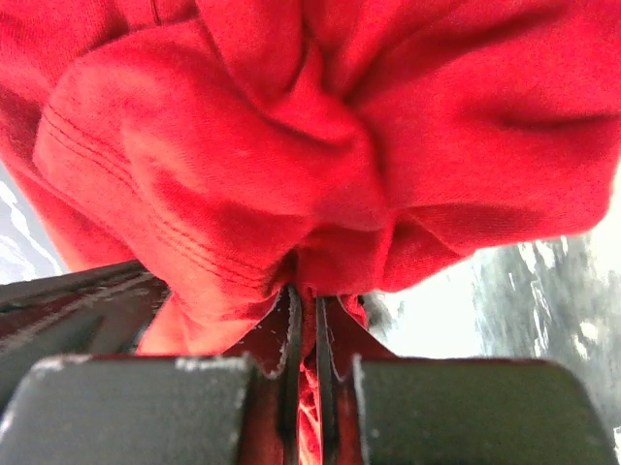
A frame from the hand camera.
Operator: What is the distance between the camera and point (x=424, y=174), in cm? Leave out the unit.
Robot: 9.7
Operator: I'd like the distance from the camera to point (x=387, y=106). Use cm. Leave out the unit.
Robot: 9.6
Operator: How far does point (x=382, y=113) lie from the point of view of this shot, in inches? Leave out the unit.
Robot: 3.8
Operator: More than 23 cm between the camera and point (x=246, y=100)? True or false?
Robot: False
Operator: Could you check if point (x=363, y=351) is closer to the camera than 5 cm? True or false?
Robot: False
